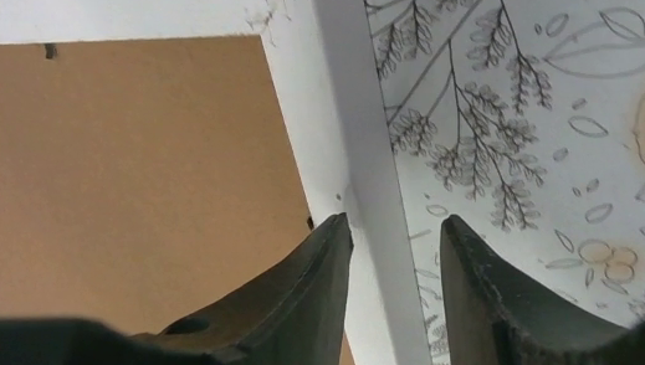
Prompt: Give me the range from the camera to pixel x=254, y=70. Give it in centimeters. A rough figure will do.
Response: approximately 17 centimeters

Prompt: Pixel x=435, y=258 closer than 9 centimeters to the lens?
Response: no

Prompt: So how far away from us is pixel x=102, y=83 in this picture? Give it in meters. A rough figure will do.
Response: approximately 0.20 meters

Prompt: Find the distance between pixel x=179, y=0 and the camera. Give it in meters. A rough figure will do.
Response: approximately 0.15 meters

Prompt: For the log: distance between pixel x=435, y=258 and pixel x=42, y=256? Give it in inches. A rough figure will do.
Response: approximately 8 inches

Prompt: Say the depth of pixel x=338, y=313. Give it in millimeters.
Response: approximately 121 millimeters

